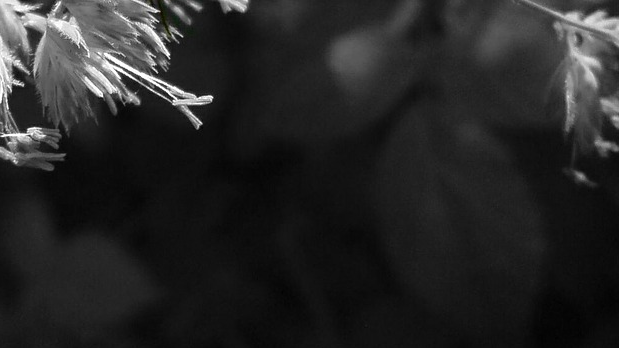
Operator: open gripper how much for the white flower @ (101, 53)? Tell me briefly.
Robot: About 0.008 m across.
Operator: how far away is the white flower @ (101, 53) from the camera in this shot
Tell me briefly.
Robot: Estimated at 0.071 m.
